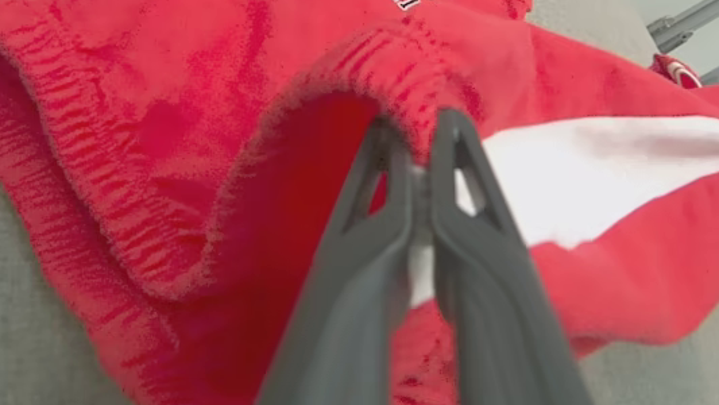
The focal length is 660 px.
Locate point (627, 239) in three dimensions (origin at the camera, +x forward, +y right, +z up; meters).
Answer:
(0.200, 0.083, -0.012)

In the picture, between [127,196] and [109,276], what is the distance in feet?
0.067

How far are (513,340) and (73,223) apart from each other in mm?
146

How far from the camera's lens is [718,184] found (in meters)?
0.222

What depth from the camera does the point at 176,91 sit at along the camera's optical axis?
0.205m

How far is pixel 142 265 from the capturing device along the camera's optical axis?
0.178 metres

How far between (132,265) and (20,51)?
2.49 inches

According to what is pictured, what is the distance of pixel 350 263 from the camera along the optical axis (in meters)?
0.078

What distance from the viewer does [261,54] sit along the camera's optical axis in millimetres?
232

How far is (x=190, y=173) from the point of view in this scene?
19.7 centimetres

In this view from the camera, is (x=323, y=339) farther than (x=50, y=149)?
No

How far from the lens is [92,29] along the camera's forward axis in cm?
19.8

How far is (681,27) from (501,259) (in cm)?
126.7

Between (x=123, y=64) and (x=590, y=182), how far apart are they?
0.145 meters

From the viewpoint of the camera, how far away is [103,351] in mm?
177

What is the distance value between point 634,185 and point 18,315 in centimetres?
17.7

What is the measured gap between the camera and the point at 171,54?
21.0 centimetres

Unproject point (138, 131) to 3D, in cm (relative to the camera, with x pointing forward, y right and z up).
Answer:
(19.5, -6.3, 2.1)

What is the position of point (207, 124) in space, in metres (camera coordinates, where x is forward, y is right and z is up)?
(0.205, -0.046, 0.024)
